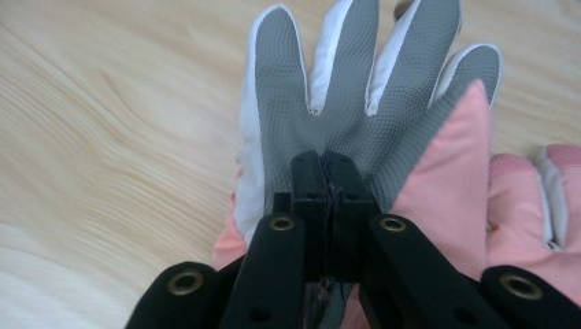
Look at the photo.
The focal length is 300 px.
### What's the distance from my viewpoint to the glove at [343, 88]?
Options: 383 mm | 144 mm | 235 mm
144 mm

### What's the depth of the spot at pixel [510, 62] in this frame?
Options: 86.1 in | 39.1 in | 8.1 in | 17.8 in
8.1 in

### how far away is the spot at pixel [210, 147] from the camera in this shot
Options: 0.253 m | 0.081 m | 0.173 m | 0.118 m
0.173 m

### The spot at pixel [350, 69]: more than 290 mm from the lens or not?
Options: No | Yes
No

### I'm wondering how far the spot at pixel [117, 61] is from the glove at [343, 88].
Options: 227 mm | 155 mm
155 mm

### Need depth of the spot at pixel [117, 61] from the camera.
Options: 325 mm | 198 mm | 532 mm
198 mm

